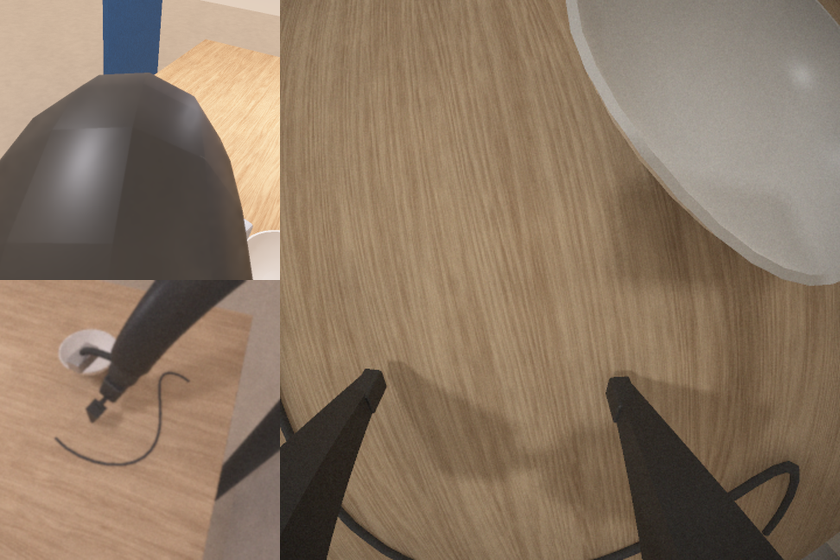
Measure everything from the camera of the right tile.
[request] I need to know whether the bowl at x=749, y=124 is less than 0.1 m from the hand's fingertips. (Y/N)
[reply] N
